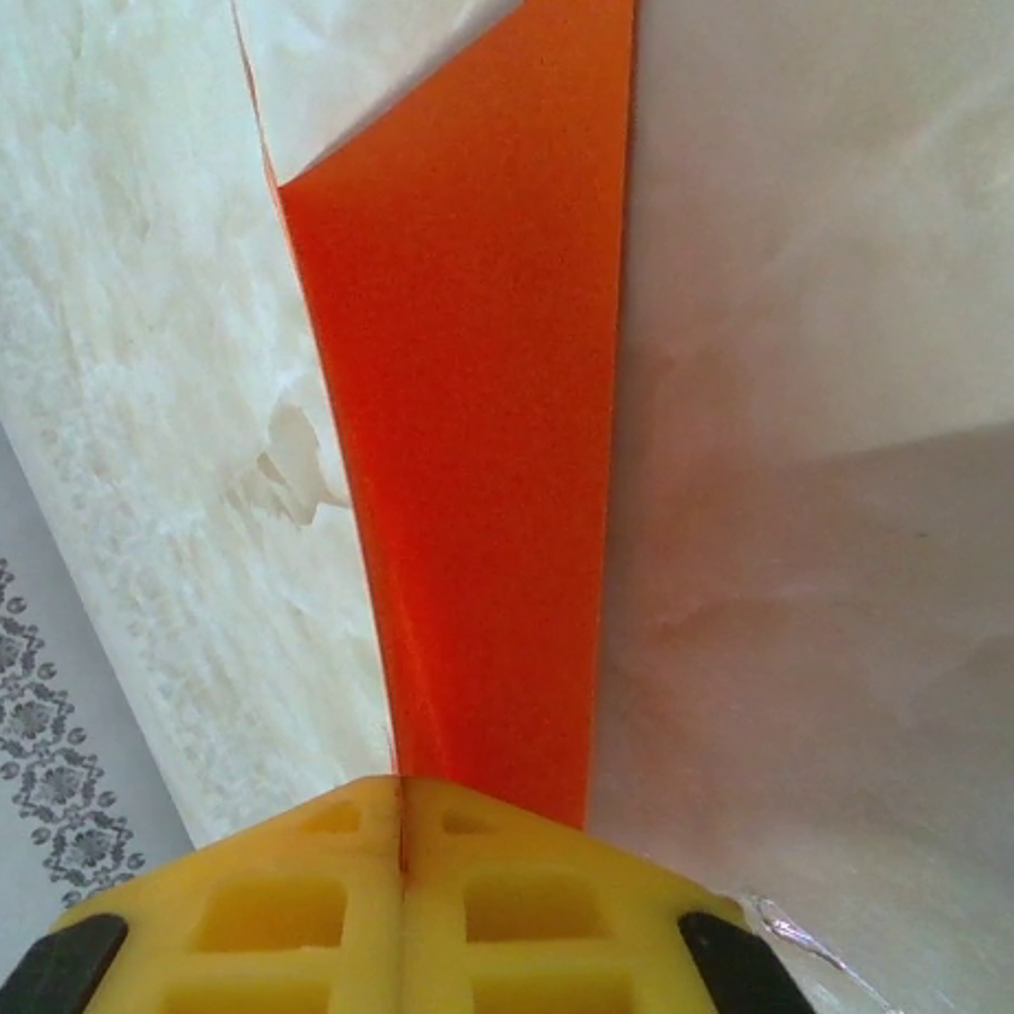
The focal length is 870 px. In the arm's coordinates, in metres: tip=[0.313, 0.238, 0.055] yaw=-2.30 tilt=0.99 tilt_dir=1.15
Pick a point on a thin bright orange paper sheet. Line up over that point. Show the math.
Thin bright orange paper sheet: at (458, 234)
Going straight down, the gripper lands at: (679, 640)
Error right in the picture ≈ -0.045 m
Error up in the picture ≈ 0.040 m
Picture right, in the arm's axes = (cos(yaw), sin(yaw)) = (cos(-2.30), sin(-2.30)) = (-0.666, -0.746)
Picture up, in the arm's axes = (-sin(yaw), cos(yaw)) = (0.746, -0.666)
Move = error right × picture right + error up × picture up = -0.045 × (-0.666, -0.746) + 0.040 × (0.746, -0.666) = (0.060, 0.007) m
Goal = tip + move = (0.313, 0.238) + (0.060, 0.007) = (0.373, 0.245) m
Length of the move = √(0.060² + 0.007²) = 0.060 m
Already lined up (within 0.02 m)? 0.060 ≥ 0.02, so no
